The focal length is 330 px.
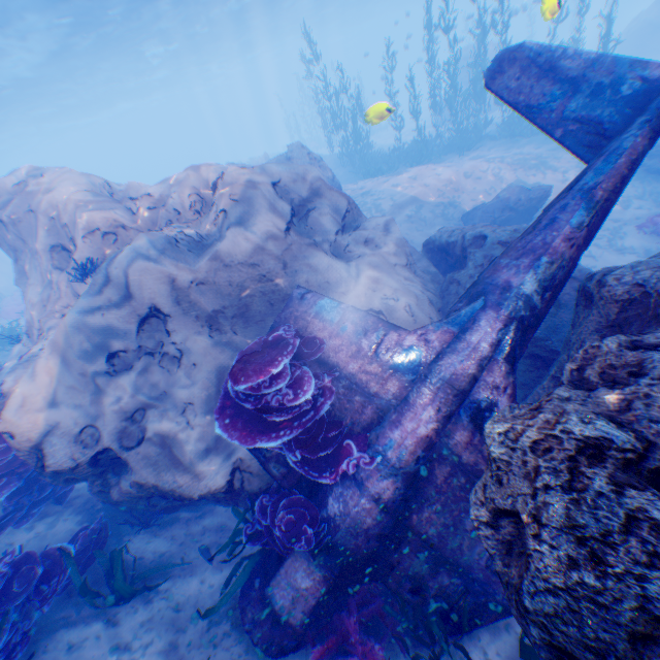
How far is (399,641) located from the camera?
3994 mm

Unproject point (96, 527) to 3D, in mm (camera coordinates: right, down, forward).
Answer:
(-4106, 3471, 5801)

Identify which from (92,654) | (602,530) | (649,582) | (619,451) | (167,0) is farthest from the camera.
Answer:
(167,0)

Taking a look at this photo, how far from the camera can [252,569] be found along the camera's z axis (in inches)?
190

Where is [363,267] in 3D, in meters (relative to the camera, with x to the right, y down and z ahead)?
(0.63, -1.17, 6.19)

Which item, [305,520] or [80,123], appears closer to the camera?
[305,520]

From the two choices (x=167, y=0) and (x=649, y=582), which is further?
(x=167, y=0)

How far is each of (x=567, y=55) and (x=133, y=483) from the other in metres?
9.58

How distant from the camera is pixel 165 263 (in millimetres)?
5621

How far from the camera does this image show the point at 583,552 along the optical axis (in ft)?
6.38

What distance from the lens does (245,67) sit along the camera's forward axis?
55.3m

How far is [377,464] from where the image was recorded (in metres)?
4.05

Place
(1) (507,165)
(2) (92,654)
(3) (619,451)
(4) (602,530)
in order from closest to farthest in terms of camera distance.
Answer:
(4) (602,530)
(3) (619,451)
(2) (92,654)
(1) (507,165)

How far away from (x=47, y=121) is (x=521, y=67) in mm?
57455

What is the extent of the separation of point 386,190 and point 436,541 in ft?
43.8

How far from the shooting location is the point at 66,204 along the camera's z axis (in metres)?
7.84

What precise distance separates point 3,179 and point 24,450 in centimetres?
818

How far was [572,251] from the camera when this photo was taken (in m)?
3.98

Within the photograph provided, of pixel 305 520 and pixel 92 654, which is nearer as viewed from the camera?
pixel 305 520

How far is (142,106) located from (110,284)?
68623mm

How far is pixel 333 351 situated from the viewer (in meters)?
4.62

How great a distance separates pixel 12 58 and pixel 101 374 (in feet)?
97.4

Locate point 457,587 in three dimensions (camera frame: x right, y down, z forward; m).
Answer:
(1.53, 3.09, 3.97)
